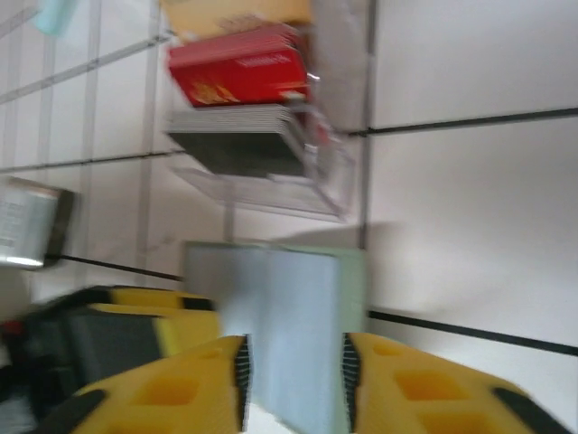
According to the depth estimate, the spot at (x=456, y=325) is 6.7 inches from the camera.
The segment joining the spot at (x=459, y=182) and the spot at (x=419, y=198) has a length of 0.8 inches.
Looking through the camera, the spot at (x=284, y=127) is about 6.4 inches away.
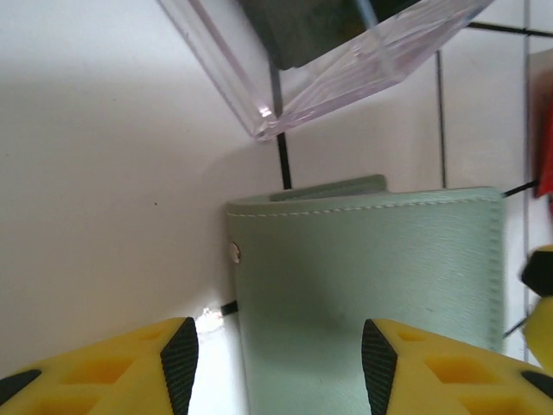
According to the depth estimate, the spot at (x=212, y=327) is 4.4 inches from the camera.
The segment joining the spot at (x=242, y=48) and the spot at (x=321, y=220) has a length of 2.3 inches.
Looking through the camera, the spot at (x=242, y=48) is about 4.2 inches away.
